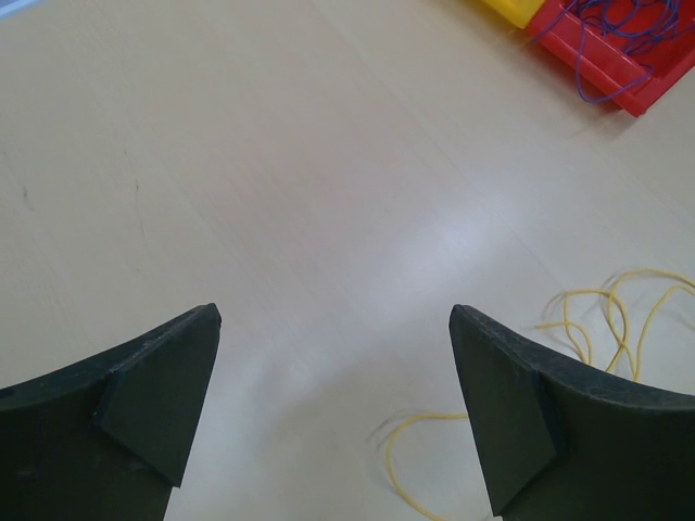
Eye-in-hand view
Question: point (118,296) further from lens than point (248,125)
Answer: no

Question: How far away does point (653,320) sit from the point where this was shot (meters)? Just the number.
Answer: 0.319

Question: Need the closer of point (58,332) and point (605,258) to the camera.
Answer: point (58,332)

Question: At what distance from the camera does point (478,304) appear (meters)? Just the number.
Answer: 0.311

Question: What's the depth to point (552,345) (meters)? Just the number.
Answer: 0.307

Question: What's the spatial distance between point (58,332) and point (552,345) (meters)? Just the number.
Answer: 0.343

